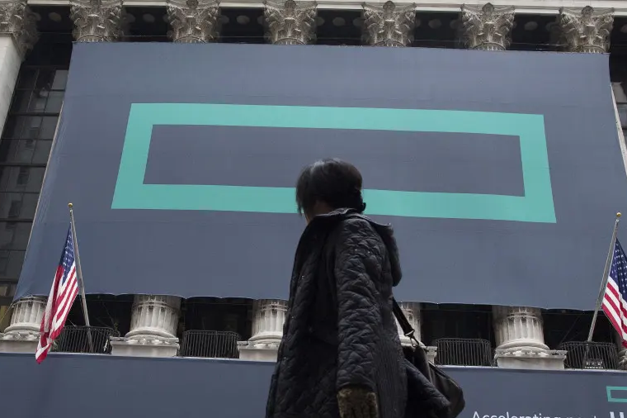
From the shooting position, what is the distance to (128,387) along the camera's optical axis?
78.0 feet

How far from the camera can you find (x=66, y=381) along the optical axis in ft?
78.6

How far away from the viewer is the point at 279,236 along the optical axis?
26.7 m

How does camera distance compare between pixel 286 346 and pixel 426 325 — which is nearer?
pixel 286 346

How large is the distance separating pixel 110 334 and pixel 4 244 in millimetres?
6253

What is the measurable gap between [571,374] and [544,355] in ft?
3.26

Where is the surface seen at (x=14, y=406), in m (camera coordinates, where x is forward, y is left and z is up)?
(23.77, 8.01, -5.27)

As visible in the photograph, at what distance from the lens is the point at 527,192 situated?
27.3 metres

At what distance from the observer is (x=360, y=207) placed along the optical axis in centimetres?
702

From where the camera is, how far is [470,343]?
85.2 feet

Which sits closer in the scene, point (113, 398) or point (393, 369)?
point (393, 369)

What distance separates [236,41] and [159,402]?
50.9ft

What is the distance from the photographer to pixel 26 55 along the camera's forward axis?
33787 millimetres

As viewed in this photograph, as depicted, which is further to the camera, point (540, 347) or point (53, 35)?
point (53, 35)

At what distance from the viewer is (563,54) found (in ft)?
99.2

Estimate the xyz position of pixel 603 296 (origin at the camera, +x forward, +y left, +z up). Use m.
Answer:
(23.59, -7.87, -2.36)

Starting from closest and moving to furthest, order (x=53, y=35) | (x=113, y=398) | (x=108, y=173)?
(x=113, y=398)
(x=108, y=173)
(x=53, y=35)

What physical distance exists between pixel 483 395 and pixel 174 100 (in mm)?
14101

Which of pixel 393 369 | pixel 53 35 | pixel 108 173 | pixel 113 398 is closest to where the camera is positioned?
pixel 393 369

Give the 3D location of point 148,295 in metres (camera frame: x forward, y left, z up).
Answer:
(25.88, 4.83, -2.53)

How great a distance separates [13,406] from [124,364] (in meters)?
3.08

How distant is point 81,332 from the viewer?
1019 inches

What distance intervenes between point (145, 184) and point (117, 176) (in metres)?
0.96
